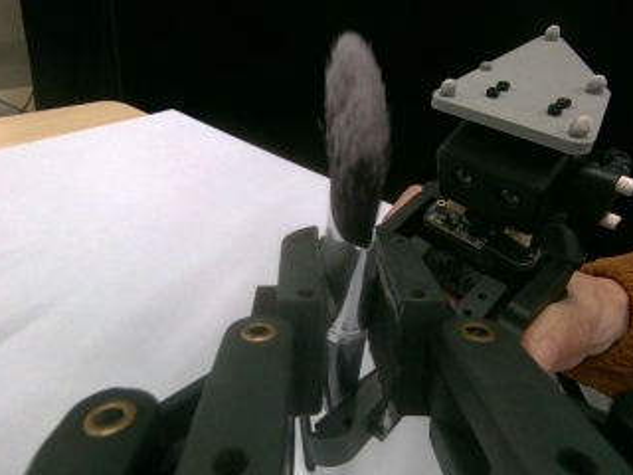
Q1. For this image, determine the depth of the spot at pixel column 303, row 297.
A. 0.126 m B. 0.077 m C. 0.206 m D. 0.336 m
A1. B

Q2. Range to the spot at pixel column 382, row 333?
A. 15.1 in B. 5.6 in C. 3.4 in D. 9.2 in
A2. C

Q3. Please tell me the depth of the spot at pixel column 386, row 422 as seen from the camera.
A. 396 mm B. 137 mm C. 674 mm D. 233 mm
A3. B

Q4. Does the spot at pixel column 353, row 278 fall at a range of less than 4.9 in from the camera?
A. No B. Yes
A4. B

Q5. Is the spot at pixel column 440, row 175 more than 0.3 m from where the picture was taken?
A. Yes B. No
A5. B

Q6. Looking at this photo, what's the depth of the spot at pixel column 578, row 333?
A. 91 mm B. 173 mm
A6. B

